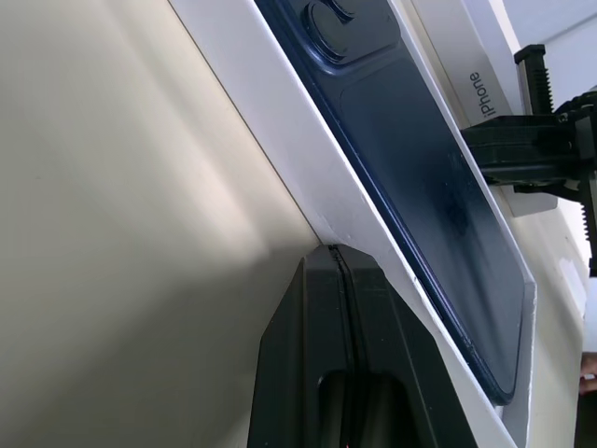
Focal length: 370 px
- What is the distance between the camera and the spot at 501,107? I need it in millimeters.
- approximately 241 mm
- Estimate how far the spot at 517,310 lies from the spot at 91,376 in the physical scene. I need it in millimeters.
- approximately 155 mm
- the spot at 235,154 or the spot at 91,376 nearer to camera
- the spot at 91,376
